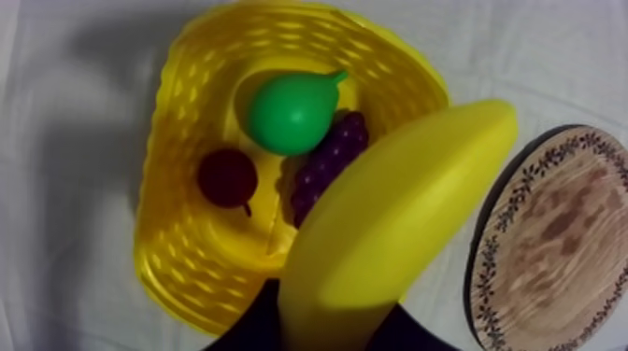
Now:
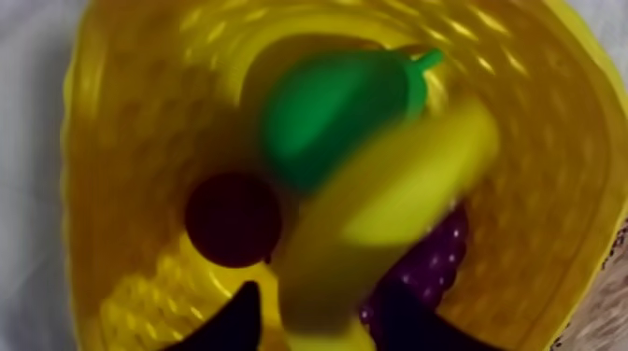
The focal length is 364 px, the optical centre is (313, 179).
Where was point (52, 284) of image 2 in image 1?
[87, 256]
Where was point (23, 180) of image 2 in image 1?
[77, 169]
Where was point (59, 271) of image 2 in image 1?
[95, 243]
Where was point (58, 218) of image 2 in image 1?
[103, 197]
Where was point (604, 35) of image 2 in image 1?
[479, 46]
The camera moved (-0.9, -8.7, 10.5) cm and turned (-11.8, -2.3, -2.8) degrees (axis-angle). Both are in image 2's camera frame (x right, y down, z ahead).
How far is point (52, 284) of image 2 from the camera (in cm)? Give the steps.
Match in image 1: (87, 256)
Lens distortion: too large to triangulate
Depth by eye ≈ 24.0 cm
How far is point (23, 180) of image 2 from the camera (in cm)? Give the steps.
Match in image 1: (77, 169)
Lens distortion: too large to triangulate
Depth by eye ≈ 20.7 cm
